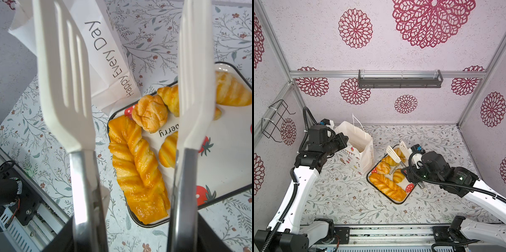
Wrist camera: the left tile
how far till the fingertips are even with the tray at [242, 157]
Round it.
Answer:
about 0.17 meters
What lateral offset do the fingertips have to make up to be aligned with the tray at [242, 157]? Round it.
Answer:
right by 0.22 meters
